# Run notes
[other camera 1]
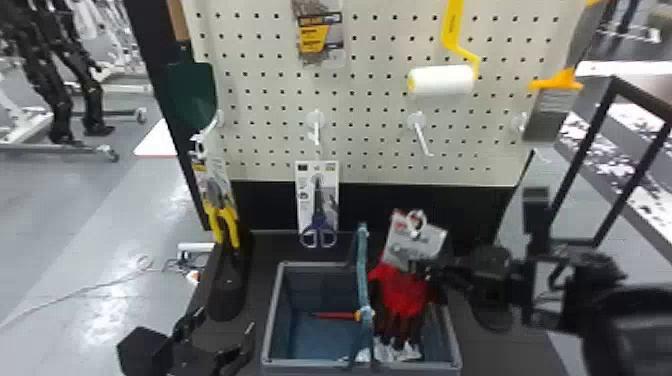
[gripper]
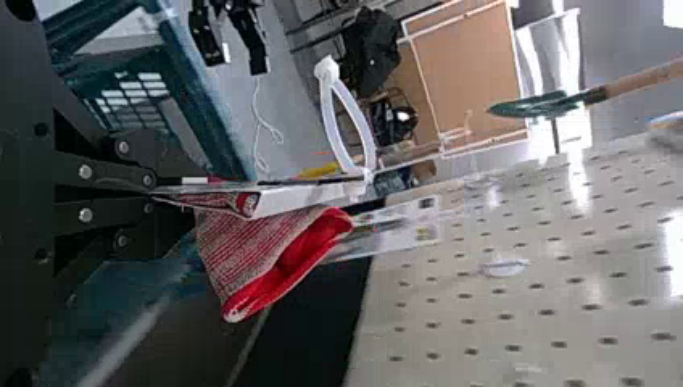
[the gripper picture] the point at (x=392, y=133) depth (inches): 120.5
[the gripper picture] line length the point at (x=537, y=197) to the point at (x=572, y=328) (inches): 7.4
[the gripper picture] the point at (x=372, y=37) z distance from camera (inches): 103.9
